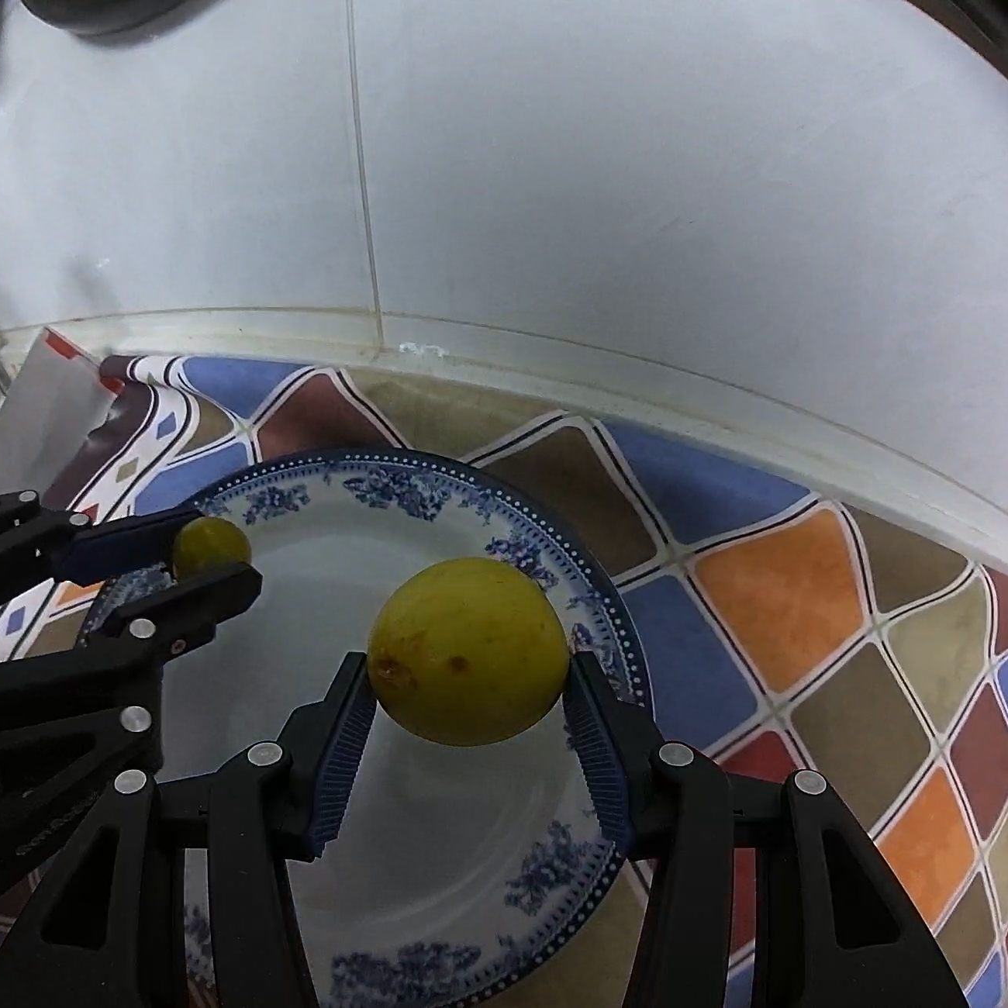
Tell me if the larger yellow-green fruit at x=469, y=652 would slide into a 7 centimetres opening without touching the sides. Yes
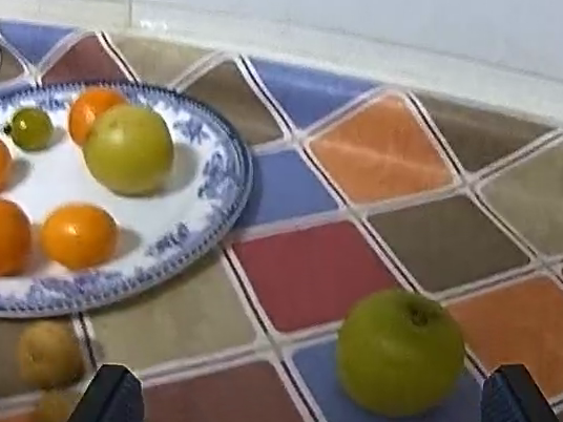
Tell me if the small green fruit at x=398, y=341 would slide into a 10 centimetres opening without touching the sides. Yes
